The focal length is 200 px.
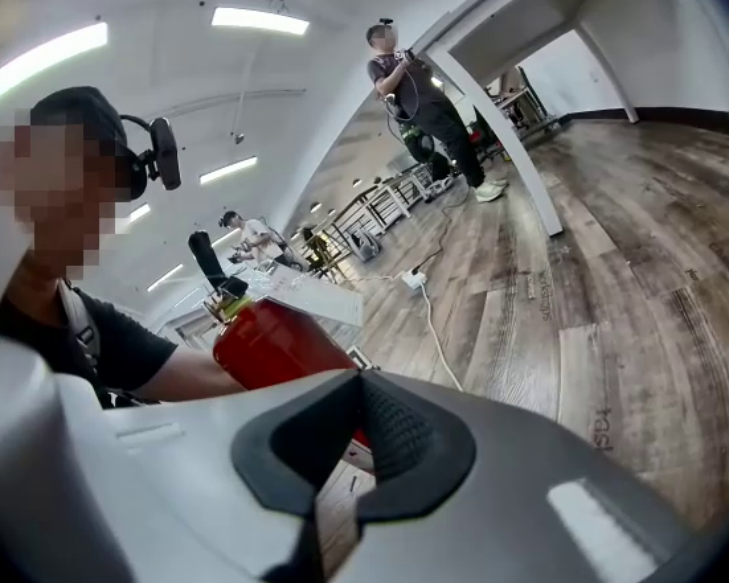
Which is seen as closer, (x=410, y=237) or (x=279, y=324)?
(x=279, y=324)

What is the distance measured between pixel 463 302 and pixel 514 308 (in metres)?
0.188

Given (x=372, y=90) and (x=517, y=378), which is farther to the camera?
(x=372, y=90)

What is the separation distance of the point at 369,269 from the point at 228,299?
1.960 meters

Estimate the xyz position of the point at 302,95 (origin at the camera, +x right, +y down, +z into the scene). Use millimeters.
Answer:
(-1303, -4037, 2925)

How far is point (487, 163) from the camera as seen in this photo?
2635 mm

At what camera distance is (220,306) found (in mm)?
205

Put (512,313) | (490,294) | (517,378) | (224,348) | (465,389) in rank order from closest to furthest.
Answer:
1. (224,348)
2. (517,378)
3. (465,389)
4. (512,313)
5. (490,294)

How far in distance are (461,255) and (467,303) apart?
388mm

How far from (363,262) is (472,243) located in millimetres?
1985

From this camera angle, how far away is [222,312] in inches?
8.06

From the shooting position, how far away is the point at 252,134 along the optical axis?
3122 mm

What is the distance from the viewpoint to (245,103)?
2.315 meters

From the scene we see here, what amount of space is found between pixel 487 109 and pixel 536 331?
612mm

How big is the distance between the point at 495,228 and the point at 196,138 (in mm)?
4599

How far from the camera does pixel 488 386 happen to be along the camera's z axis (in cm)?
35.7

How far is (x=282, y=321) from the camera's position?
208 mm

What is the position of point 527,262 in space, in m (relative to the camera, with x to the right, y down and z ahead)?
(0.526, -0.084, 0.536)

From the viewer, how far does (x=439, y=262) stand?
3.379ft

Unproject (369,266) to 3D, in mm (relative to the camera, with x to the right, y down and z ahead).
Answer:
(61, -286, 2252)

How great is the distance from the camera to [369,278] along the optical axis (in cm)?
179.8

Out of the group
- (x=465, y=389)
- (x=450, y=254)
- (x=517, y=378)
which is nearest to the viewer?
(x=517, y=378)

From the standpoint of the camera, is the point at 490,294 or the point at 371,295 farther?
the point at 371,295
